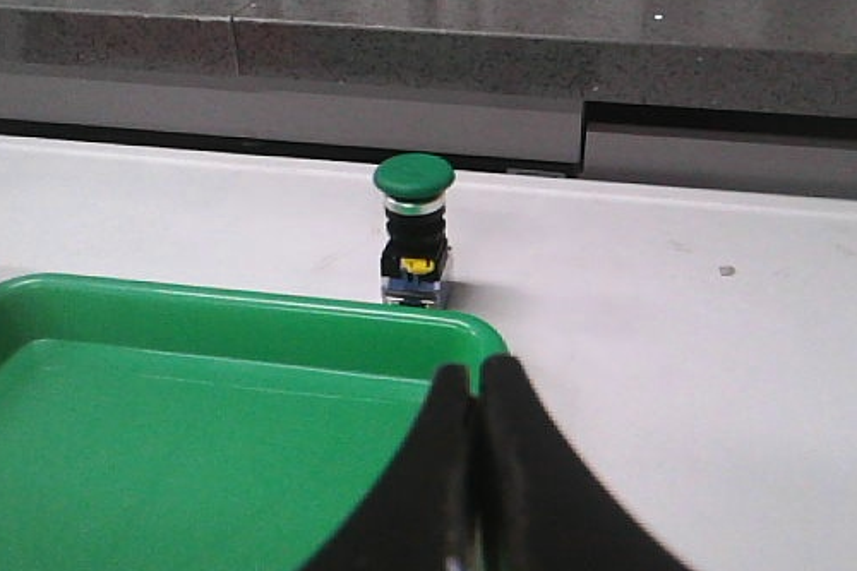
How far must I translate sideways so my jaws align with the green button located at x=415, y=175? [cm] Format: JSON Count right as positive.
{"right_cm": -3.0}

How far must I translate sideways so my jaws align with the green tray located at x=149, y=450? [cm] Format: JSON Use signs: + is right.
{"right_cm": -13.4}

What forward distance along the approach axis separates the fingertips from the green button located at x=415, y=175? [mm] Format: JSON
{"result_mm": 274}

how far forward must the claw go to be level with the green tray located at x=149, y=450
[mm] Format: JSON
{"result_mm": 188}

